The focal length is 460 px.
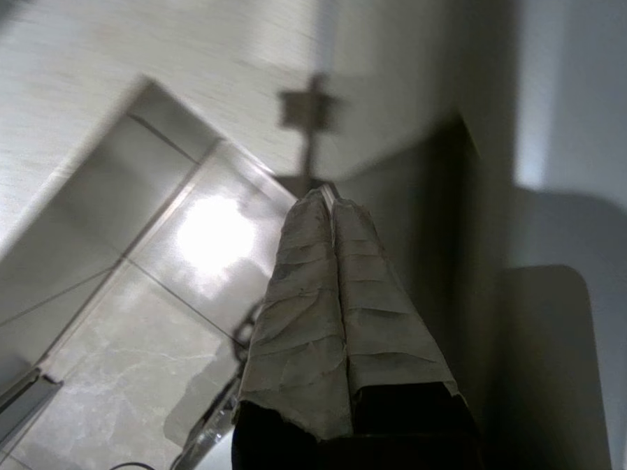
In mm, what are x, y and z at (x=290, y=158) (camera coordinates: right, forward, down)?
(-20, 357, -60)

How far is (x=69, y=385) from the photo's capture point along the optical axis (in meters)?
1.152

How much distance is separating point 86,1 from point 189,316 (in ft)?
3.129

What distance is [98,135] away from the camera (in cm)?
33.9

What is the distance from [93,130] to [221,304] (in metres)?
0.902

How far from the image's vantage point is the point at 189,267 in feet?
3.847

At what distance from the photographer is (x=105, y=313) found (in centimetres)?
114.8

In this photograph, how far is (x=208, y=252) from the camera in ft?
3.849

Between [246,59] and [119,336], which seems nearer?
[246,59]

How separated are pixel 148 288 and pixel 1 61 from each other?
0.905 m

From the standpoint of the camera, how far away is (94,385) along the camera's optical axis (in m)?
1.161

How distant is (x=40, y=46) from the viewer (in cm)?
32.5

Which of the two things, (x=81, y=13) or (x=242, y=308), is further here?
(x=242, y=308)

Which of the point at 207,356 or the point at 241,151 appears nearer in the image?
the point at 241,151

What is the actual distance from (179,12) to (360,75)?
5.69 inches

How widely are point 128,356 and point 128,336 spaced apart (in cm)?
5.5

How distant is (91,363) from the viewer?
1154mm

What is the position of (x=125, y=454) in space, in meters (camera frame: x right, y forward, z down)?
(-0.513, 1.195, 0.596)

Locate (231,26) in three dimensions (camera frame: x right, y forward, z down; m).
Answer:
(-0.064, 0.344, -0.159)

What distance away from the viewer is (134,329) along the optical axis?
1.166 metres

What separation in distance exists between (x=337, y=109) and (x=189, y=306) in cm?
93.6
